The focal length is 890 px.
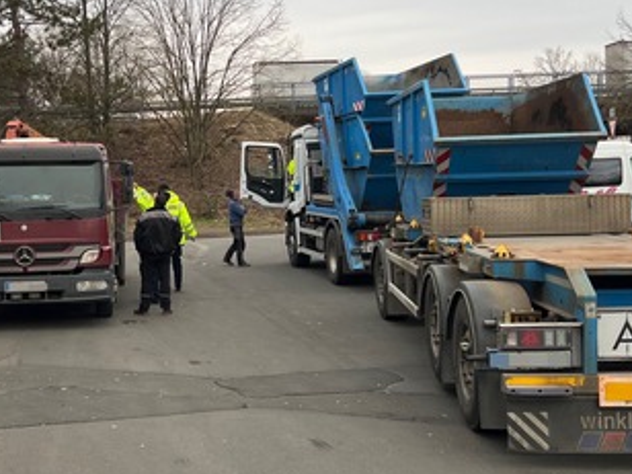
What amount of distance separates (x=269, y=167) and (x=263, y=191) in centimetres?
57

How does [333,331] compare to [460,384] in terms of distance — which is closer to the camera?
[460,384]

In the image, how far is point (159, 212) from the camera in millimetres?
12363

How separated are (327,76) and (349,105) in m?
1.12

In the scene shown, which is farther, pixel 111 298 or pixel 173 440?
pixel 111 298

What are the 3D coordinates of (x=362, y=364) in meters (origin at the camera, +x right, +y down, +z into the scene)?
(0.45, 1.29, 9.20)

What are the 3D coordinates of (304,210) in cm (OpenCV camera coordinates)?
(-24, -53, 1768)

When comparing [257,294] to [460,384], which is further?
[257,294]

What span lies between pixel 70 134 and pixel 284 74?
1172cm

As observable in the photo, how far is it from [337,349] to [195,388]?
2315 millimetres

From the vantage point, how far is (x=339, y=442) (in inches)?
256

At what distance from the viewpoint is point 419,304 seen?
924cm

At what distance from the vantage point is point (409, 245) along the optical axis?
10558mm

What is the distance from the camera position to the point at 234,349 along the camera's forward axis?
9.93 m

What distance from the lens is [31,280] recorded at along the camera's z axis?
10.8 m

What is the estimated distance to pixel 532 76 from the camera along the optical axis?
128 feet

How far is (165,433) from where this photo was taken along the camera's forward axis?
6580 millimetres

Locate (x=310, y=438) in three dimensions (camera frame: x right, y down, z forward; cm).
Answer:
(-5, 147, 658)

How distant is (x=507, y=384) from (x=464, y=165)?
4.68 meters

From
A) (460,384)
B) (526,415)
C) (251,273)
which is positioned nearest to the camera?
(526,415)

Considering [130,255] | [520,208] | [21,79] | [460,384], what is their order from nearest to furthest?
[460,384]
[520,208]
[130,255]
[21,79]

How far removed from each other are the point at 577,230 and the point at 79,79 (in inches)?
1203

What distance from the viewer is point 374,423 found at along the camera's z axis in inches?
276
